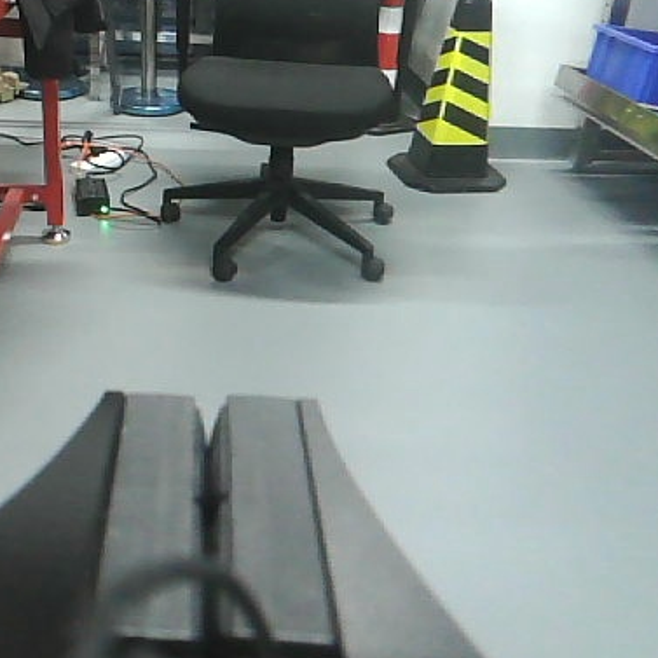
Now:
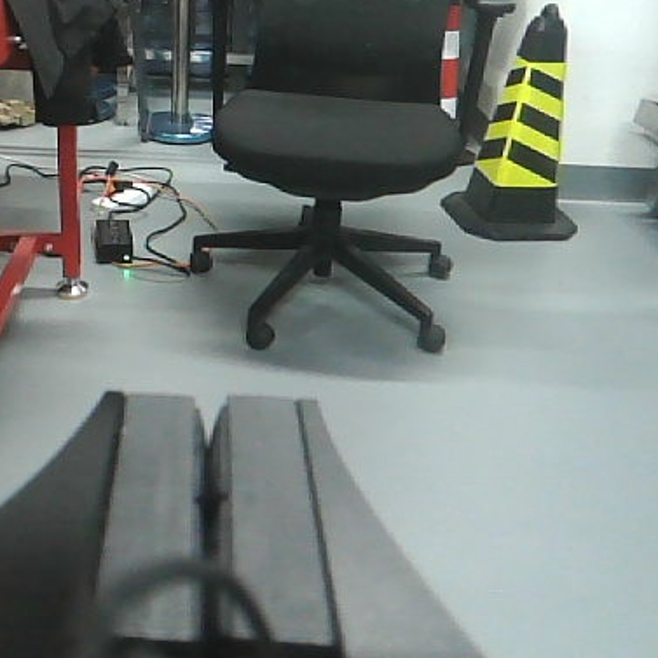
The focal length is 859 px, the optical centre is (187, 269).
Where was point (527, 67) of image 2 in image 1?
[458, 36]
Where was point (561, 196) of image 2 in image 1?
[492, 154]
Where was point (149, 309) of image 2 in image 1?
[125, 253]
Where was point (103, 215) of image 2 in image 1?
[81, 175]
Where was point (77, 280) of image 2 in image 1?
[61, 227]
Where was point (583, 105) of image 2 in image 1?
[510, 72]
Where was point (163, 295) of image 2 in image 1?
[137, 240]
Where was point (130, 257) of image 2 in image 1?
[107, 208]
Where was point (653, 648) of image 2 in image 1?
[544, 490]
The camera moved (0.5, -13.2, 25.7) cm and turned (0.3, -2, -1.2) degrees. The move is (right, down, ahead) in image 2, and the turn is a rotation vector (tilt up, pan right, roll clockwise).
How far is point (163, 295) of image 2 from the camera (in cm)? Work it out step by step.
In image 1: (137, 240)
Lens distortion: small
With the camera's turn undone = (137, 240) rotated by (-0.3, 2, 1.2) degrees = (168, 244)
Disparity in y = 244 − 295 = -51 px
Pixels from centre = 244 − 269 = -25 px
Depth = (focal length × move down − pixels from centre × move ahead) ÷ disparity = (859 × (-13.2) − (-25) × 25.7) ÷ (-51) = (-11338.8 − (-642.5)) ÷ (-51) = -10696.3 ÷ (-51) = 209.7 cm
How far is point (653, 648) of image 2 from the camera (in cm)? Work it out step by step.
In image 1: (544, 490)
Lens distortion: small
With the camera's turn undone = (544, 490) rotated by (-0.3, 2, 1.2) degrees = (575, 506)
Disparity in y = 506 − 648 = -142 px
Pixels from centre = 506 − 269 = 237 px
Depth = (focal length × move down − pixels from centre × move ahead) ÷ disparity = (859 × (-13.2) − 237 × 25.7) ÷ (-142) = (-11338.8 − 6090.9) ÷ (-142) = -17429.7 ÷ (-142) = 122.7 cm
